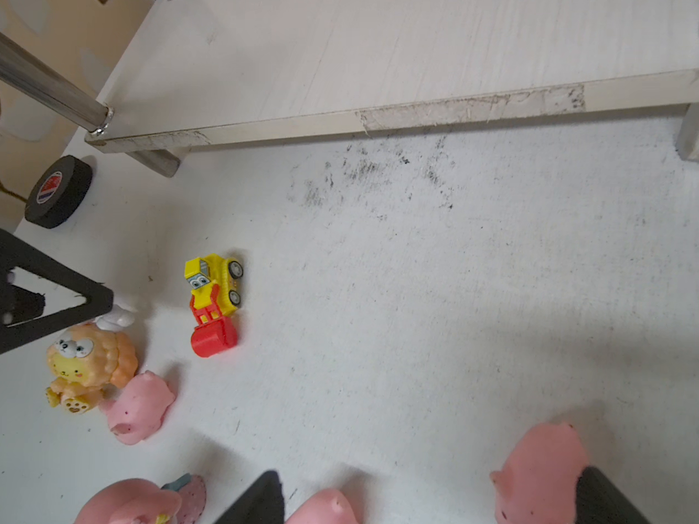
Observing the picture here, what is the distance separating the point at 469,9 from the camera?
0.204 metres

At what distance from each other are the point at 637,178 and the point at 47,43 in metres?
0.838

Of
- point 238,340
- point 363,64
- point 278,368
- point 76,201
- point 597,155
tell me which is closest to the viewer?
point 597,155

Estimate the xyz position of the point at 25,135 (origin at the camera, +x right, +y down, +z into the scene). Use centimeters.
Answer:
(-47.6, -17.4, 68.0)

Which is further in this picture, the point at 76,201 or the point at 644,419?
the point at 76,201

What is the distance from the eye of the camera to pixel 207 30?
38.2 cm

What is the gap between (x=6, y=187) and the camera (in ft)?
2.193

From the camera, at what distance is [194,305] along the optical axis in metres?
0.288

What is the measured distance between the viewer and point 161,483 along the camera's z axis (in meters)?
0.275

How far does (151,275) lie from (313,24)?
0.829 feet

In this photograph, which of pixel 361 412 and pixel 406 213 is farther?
pixel 406 213

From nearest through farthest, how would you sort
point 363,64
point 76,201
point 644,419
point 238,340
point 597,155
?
1. point 644,419
2. point 597,155
3. point 363,64
4. point 238,340
5. point 76,201

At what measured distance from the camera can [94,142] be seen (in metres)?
0.404

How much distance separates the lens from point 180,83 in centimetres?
36.1

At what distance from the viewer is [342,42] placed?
256 millimetres

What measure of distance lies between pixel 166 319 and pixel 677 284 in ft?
1.198

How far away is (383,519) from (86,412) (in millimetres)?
286

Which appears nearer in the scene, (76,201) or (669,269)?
(669,269)

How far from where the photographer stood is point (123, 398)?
0.962 ft

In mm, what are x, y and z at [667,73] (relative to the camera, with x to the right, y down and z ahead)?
(124, -69, 127)

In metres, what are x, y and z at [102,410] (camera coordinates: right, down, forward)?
(-0.196, 0.114, 0.343)

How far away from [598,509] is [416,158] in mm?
233

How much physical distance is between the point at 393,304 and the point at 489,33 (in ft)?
0.486
